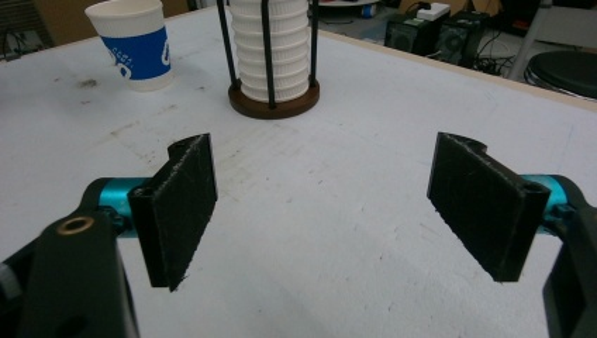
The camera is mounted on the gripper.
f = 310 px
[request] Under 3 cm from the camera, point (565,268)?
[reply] nope
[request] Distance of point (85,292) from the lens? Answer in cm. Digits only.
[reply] 5.0
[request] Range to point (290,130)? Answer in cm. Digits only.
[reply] 31.2
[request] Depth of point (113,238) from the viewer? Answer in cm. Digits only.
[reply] 6.3
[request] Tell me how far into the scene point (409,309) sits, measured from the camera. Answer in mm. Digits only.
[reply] 175
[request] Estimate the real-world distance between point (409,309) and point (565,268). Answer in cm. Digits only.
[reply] 12.6
